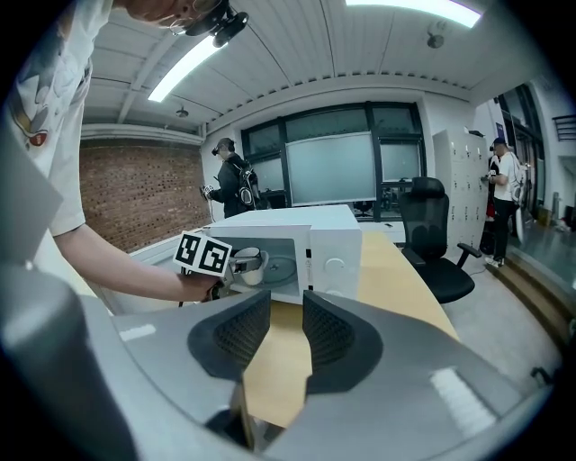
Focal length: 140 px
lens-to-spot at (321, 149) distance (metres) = 2.17
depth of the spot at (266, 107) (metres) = 1.91
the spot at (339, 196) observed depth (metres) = 2.31
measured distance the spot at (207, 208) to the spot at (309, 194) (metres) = 2.44
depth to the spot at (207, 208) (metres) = 3.03
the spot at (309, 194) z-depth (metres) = 2.48
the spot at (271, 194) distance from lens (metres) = 2.71
